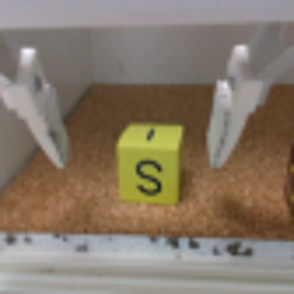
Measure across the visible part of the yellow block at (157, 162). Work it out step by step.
True span ~ 3.1 cm
Opposite edges: (120, 162), (180, 162)
Apparent span = 180 - 120 = 60 px
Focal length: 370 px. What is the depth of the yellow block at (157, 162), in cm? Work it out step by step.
Depth = focal length * true span / apparent span = 370 * 3.1 / 60 = 19.1 cm
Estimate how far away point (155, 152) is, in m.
0.189
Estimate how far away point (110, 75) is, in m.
0.454
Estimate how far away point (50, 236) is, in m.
0.187
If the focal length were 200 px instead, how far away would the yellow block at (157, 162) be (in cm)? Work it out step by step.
Depth = focal length * true span / apparent span = 200 * 3.1 / 60 = 10.3 cm
